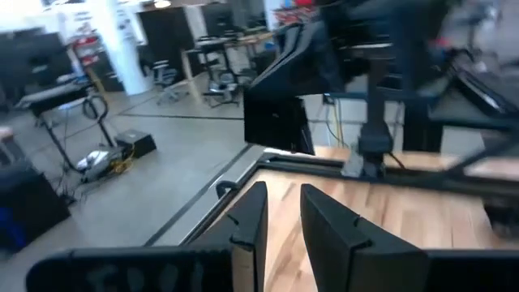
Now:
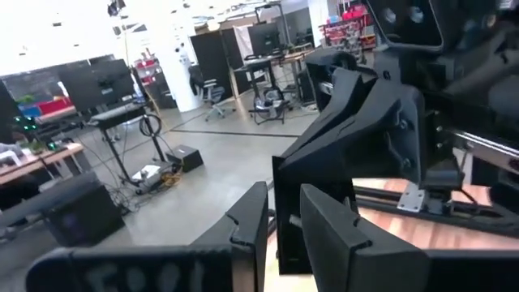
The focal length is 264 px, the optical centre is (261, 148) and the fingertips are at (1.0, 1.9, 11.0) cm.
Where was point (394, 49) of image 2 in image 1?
[332, 6]
